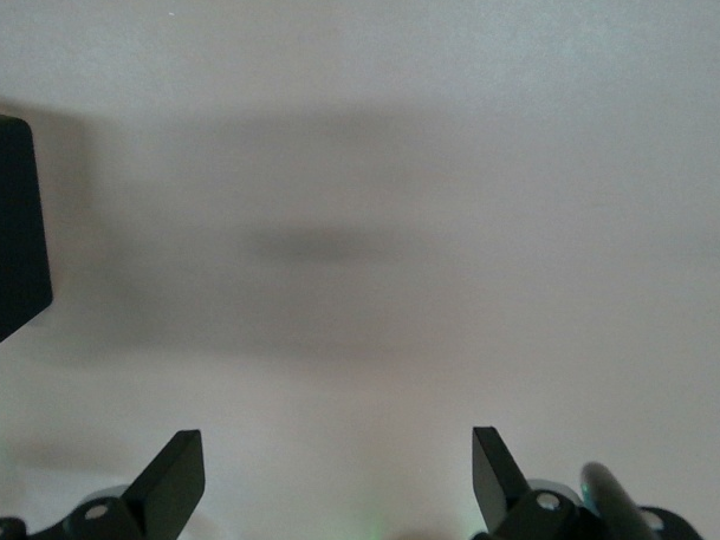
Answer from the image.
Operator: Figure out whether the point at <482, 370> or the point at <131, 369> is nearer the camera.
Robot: Going with the point at <482, 370>.
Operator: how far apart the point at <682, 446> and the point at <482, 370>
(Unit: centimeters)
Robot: I get 24.8 cm.
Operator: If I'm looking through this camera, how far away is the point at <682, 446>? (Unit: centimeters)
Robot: It's 51.6 cm away.
